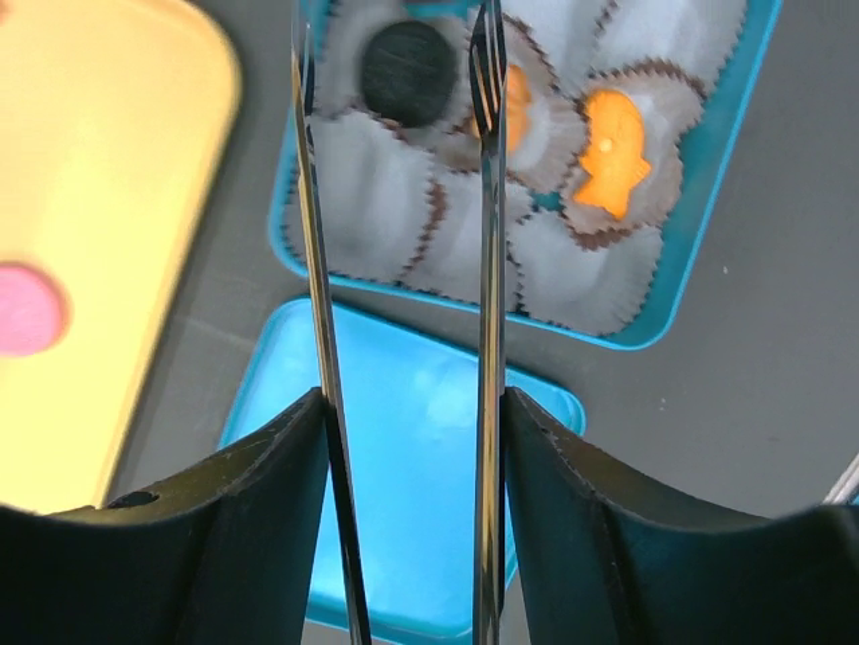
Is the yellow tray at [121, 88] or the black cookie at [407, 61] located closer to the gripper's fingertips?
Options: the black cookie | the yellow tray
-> the black cookie
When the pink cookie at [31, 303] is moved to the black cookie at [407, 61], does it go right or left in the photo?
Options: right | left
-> right
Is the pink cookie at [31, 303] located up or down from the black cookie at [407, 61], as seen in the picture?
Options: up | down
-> down
